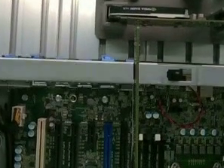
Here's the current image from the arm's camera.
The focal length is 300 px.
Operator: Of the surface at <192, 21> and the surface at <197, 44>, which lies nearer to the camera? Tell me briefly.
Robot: The surface at <192, 21>.
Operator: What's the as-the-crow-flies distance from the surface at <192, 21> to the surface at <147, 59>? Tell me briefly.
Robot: approx 9.5 centimetres
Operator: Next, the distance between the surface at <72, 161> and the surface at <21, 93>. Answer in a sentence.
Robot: The distance is about 10.7 centimetres.
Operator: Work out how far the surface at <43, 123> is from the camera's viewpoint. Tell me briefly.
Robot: 36.5 centimetres, roughly.
